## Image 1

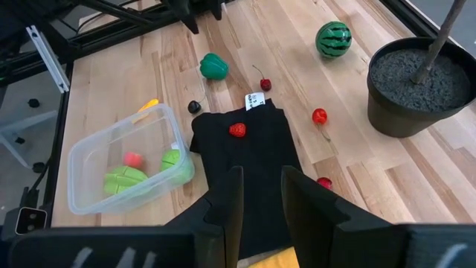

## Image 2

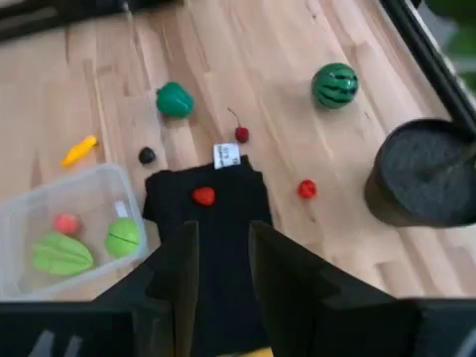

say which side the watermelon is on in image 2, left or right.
right
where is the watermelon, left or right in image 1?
right
